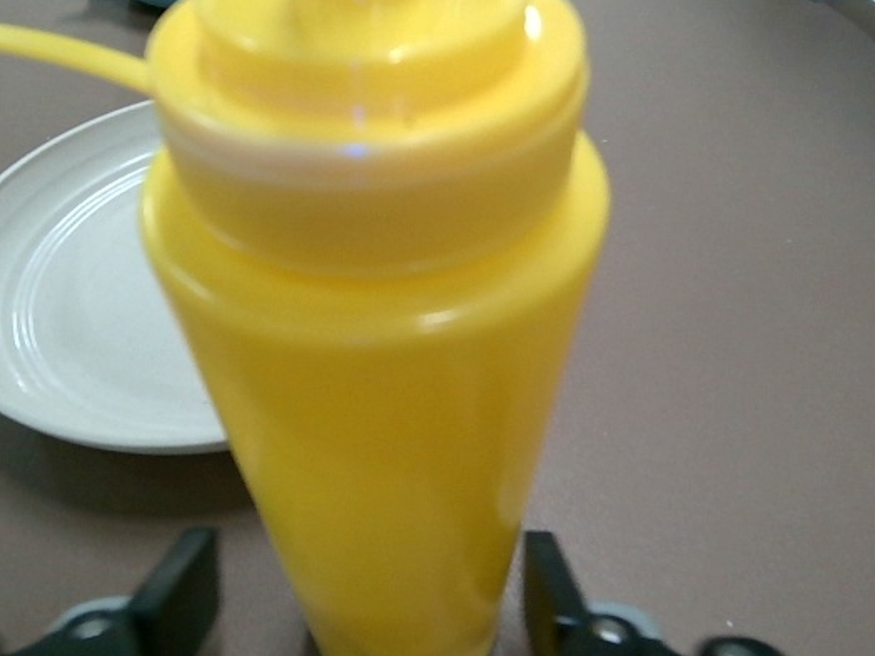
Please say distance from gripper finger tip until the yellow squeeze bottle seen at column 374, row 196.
142 mm
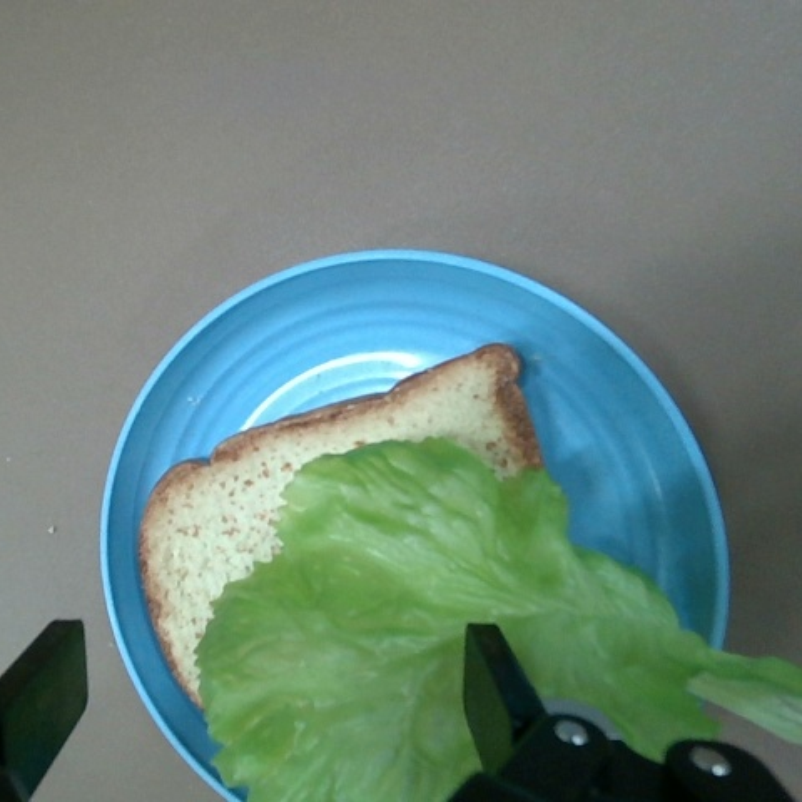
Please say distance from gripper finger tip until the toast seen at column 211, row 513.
68 mm
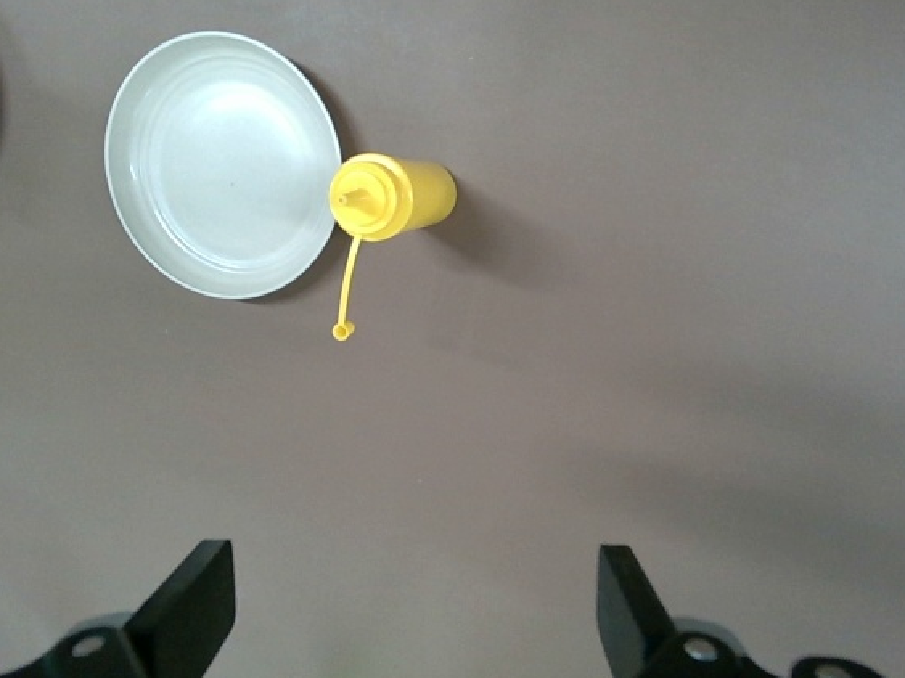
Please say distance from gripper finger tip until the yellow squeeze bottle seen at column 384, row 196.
216 mm
